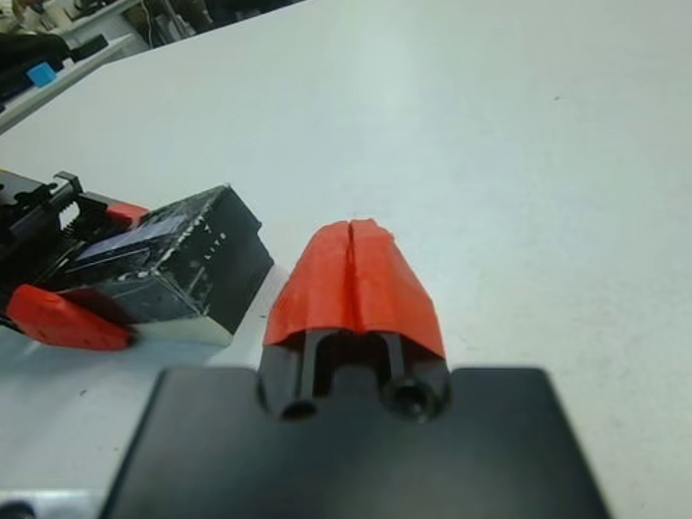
> Which is at less depth: the spot at (612, 440) or the box near (204, 258)?
(A) the spot at (612, 440)
(B) the box near (204, 258)
A
> Which is nearer to us in this shot, the spot at (664, 362) or the spot at (17, 341)?
(A) the spot at (664, 362)
(B) the spot at (17, 341)
A
> Which is the more faraway one, the spot at (508, 289) or the spot at (622, 139)?
(A) the spot at (508, 289)
(B) the spot at (622, 139)
B
> Find the distance between the spot at (633, 170) and the camera.
(A) 8 cm
(B) 16 cm
(C) 4 cm
B
